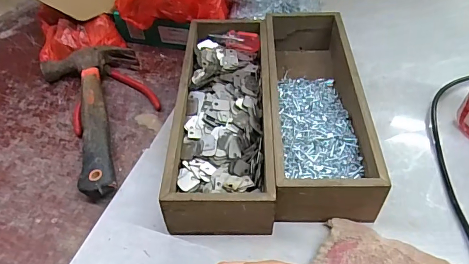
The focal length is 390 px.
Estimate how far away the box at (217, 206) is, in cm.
44.7
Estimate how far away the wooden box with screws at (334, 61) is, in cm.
45.6
